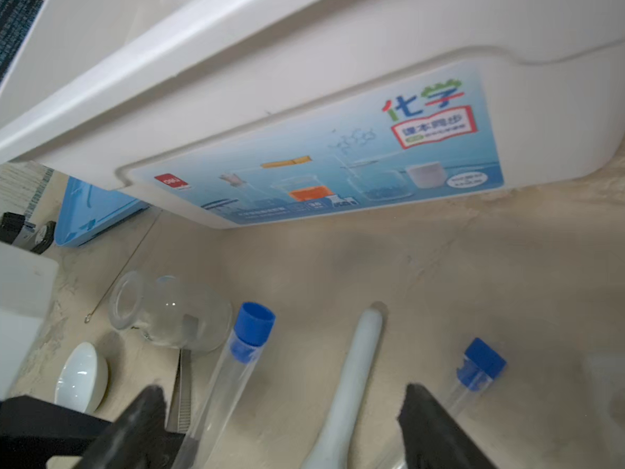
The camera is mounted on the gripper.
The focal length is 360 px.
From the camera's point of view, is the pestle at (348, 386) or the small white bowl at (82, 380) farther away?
The small white bowl.
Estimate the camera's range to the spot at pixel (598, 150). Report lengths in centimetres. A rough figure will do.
16 cm.
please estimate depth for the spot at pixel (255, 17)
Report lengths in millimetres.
82 mm.
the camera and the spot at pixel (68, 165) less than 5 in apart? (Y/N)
N.
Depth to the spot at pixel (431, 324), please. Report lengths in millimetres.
205 mm.
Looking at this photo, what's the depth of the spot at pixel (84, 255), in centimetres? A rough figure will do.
42 cm.
